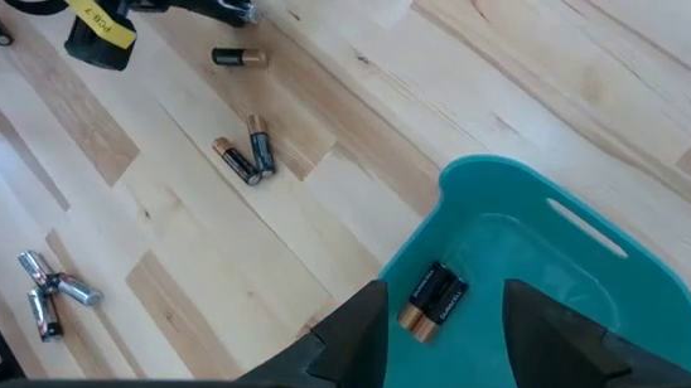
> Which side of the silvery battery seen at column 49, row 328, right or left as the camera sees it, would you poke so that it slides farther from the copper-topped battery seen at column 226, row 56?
right
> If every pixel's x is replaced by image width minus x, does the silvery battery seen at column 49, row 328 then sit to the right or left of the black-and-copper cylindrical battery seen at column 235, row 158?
right
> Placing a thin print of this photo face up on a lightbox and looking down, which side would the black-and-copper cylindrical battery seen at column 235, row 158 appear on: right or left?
left
